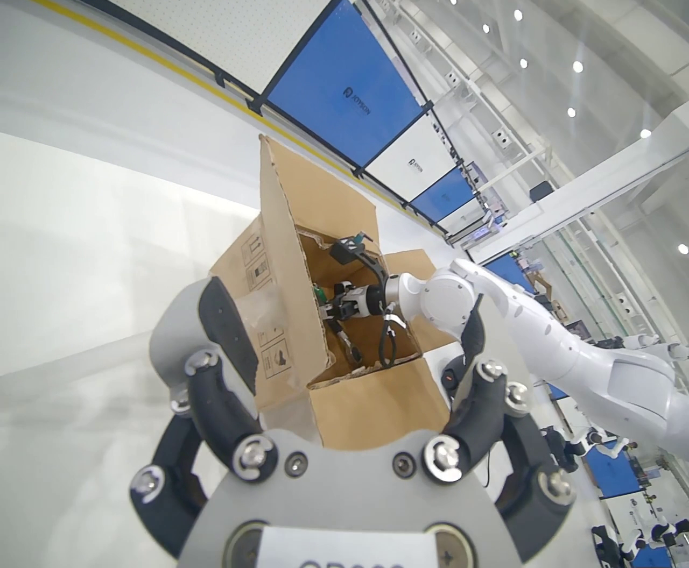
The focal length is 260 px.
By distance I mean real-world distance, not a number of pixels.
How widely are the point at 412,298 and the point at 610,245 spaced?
9.172m

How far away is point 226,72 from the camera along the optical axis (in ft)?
5.992

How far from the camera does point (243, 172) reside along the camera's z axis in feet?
5.452

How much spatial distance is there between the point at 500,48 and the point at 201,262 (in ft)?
29.670

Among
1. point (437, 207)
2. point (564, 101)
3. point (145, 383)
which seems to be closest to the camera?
point (145, 383)

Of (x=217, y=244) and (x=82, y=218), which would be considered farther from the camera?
(x=217, y=244)

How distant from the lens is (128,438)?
0.831ft

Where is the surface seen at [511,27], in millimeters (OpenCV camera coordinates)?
(3936, -6344, 5724)

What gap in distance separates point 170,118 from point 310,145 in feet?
4.862

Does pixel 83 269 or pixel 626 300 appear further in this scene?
pixel 626 300

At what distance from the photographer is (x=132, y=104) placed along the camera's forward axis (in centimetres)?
123.9

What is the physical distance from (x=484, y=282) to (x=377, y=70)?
2.626 meters

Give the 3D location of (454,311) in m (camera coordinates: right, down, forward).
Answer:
(0.144, 0.038, 0.357)

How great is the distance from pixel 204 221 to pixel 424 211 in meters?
4.773

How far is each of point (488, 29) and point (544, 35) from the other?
1439mm

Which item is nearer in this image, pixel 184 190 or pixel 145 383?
pixel 145 383

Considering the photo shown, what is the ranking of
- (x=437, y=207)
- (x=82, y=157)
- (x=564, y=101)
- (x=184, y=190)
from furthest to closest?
(x=564, y=101)
(x=437, y=207)
(x=184, y=190)
(x=82, y=157)

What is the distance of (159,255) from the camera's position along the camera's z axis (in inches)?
14.65

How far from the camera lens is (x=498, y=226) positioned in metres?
6.548

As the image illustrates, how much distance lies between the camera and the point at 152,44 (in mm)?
1528

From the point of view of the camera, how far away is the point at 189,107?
1.554 metres

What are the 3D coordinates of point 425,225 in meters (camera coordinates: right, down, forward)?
(1.442, -1.145, 4.991)

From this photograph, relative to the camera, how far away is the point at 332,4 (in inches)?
65.05
